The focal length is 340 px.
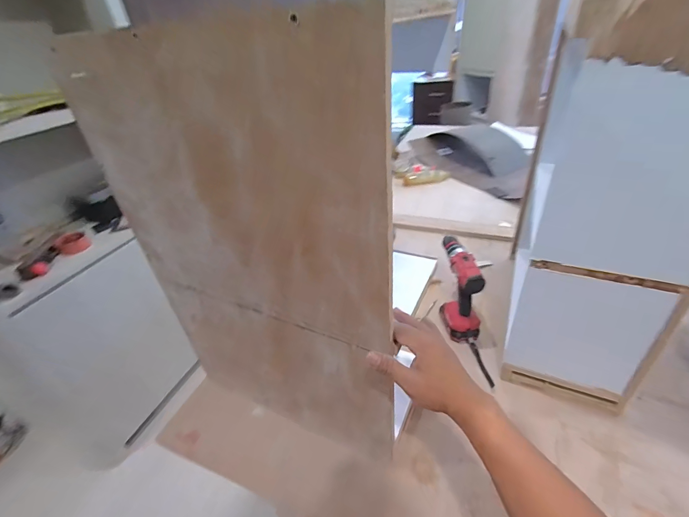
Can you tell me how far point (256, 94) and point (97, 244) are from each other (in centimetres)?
133.0

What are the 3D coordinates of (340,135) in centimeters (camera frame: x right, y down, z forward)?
(-0.4, -11.3, 30.8)

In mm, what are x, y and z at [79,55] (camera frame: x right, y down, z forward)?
(-320, -246, 407)

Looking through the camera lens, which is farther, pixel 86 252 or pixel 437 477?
pixel 86 252

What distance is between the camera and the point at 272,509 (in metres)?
1.47

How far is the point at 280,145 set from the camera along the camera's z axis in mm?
353

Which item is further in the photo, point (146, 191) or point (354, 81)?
point (146, 191)

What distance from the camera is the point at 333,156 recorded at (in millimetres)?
321

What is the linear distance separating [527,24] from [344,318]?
2672mm

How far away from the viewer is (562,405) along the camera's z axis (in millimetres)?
705

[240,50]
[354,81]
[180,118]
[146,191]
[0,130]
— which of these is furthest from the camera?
[0,130]

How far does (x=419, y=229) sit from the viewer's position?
1.27m

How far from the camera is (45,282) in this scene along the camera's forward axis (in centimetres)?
123.8

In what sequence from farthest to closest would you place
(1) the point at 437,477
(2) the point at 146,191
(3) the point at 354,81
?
1. (1) the point at 437,477
2. (2) the point at 146,191
3. (3) the point at 354,81

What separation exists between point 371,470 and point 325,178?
0.56m

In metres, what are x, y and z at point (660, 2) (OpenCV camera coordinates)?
(0.345, -0.281, 0.364)

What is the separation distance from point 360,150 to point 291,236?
0.511ft

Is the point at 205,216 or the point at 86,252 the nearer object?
the point at 205,216

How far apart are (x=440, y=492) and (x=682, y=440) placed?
1.540 feet

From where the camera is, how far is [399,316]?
49.8 cm

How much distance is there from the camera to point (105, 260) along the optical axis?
1.37m

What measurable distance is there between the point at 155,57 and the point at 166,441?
0.74 metres

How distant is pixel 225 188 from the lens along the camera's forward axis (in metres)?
0.43
